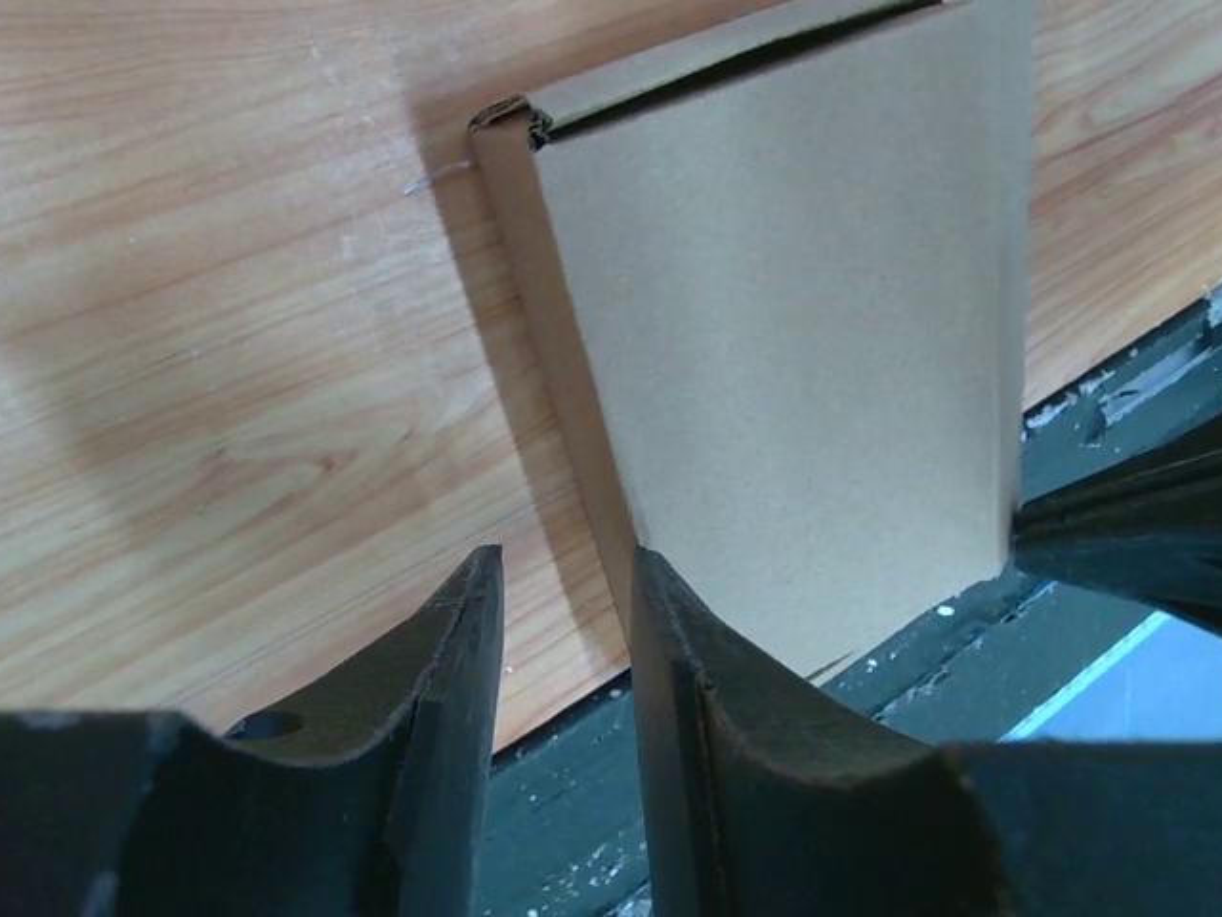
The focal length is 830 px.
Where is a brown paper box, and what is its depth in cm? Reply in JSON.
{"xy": [762, 182], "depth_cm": 13.1}
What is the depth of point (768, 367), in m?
0.15
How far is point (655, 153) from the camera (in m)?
0.12
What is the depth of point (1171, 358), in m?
0.26
